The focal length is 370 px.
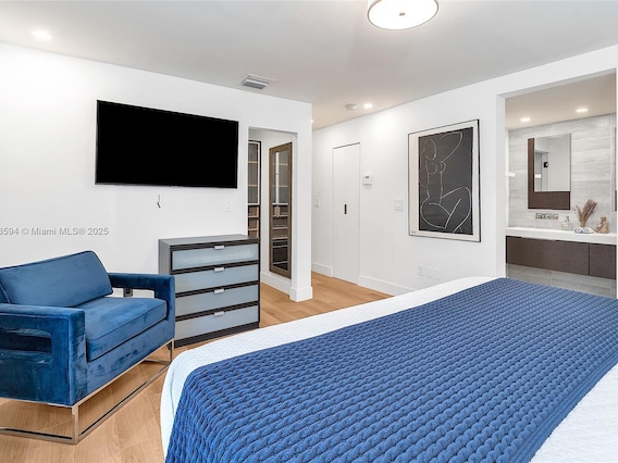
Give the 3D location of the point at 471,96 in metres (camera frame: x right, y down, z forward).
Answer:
(1.67, -1.39, 3.71)

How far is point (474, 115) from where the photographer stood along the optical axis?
3692 mm

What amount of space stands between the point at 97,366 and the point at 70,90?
2321mm

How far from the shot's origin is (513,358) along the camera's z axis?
1149mm

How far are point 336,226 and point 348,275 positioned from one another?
800 millimetres

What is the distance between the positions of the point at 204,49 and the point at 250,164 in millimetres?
2654

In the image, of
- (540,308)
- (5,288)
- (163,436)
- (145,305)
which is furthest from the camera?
(145,305)

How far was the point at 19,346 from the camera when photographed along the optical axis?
1958mm

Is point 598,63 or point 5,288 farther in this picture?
point 598,63

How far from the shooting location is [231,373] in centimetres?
106

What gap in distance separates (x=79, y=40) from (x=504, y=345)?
11.0ft

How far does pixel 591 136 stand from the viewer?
14.7 feet

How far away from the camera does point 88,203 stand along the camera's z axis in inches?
124

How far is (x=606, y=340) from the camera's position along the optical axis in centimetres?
130

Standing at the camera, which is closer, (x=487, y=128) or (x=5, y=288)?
(x=5, y=288)

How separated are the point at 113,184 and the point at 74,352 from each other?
5.95 feet

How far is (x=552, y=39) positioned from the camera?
2659 millimetres

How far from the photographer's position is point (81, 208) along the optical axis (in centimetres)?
312

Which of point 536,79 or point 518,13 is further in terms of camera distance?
point 536,79

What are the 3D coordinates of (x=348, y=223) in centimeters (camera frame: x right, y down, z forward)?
(60, -12, 551)

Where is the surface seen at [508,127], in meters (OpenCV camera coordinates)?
(2.90, -1.51, 5.24)

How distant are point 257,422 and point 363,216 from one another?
4.51m

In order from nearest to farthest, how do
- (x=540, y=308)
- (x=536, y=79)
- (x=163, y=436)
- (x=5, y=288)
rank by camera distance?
(x=163, y=436)
(x=540, y=308)
(x=5, y=288)
(x=536, y=79)
